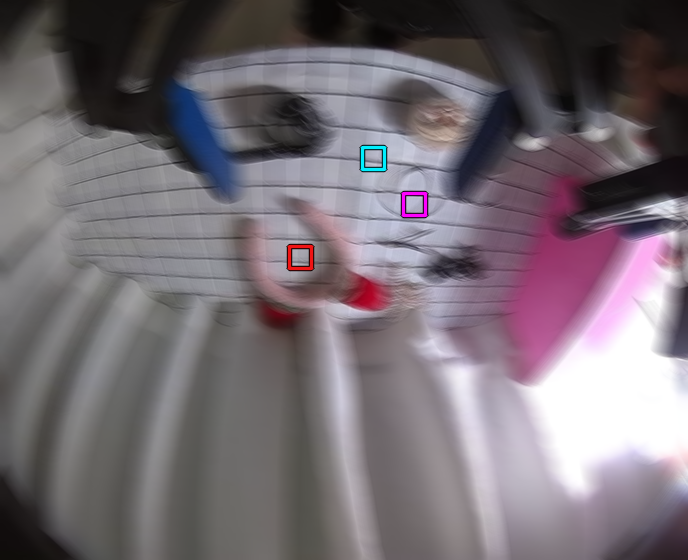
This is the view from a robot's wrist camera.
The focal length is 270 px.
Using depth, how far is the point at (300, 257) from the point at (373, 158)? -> 0.177 meters.
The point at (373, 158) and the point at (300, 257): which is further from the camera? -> The point at (300, 257).
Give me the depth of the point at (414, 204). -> 0.343 meters.
